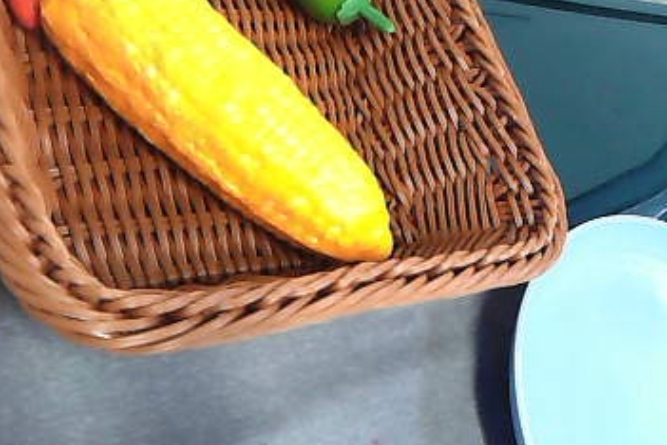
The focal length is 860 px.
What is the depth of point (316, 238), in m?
0.292
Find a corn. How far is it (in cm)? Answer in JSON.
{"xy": [166, 61], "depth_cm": 27.0}
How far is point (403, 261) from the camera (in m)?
0.275
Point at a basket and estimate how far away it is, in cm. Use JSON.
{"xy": [116, 248], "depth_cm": 28.1}
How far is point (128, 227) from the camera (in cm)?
28.7
